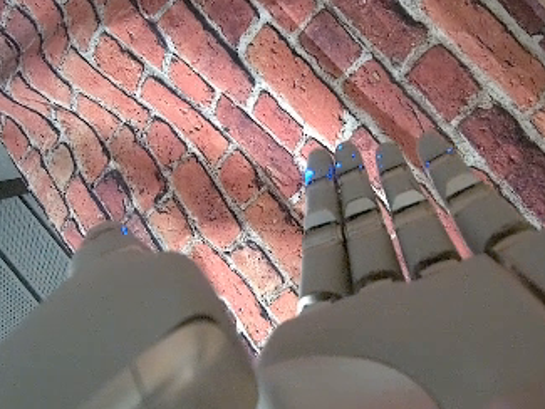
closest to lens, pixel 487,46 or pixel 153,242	Pixel 487,46
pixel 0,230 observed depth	1567 millimeters
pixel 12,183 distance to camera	1732 millimeters
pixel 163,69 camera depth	648 millimeters
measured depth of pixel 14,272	1498 millimeters
